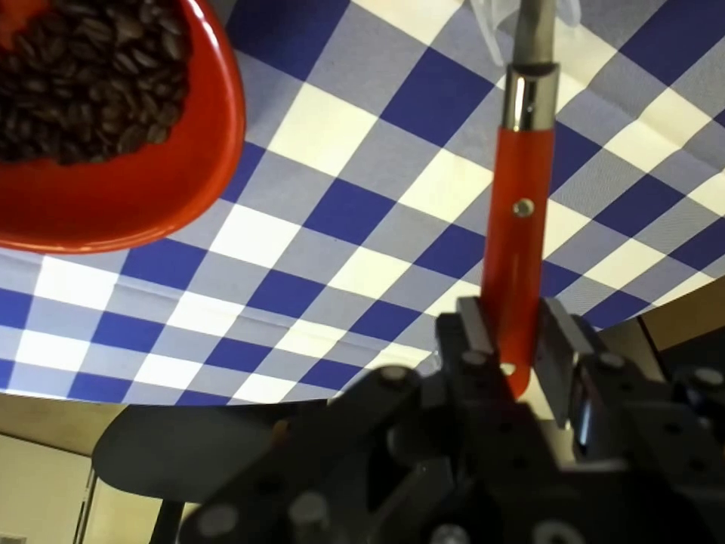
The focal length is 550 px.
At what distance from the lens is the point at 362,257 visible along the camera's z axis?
0.357 m

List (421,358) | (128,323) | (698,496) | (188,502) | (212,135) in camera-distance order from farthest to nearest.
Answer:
1. (188,502)
2. (421,358)
3. (128,323)
4. (212,135)
5. (698,496)

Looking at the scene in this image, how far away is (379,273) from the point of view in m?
0.372

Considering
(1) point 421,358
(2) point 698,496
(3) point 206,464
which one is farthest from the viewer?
(3) point 206,464

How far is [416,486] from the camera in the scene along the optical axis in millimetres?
119

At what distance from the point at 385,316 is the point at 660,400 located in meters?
0.307

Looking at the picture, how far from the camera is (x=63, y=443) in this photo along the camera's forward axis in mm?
2443

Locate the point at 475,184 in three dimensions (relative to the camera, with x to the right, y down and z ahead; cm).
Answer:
(6.5, -5.0, 31.3)

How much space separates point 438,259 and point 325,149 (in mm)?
116

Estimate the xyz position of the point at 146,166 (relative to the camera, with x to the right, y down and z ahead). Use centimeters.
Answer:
(-9.8, -4.8, 26.1)

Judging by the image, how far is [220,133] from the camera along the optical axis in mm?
219

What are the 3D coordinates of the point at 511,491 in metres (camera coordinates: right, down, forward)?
(0.022, 0.032, 0.080)

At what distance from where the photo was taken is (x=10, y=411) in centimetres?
217.4

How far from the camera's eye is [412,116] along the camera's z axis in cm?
27.5

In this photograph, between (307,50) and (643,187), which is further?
(643,187)

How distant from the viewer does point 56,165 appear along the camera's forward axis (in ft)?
0.857

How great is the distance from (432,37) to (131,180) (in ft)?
0.493

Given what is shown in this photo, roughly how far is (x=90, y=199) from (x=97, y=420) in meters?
2.339

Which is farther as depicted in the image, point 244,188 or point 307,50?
point 244,188

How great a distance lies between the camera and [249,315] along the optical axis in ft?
1.313

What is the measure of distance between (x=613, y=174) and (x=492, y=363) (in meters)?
0.234

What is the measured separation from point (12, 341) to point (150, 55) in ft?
0.905

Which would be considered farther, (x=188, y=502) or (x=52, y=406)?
(x=52, y=406)
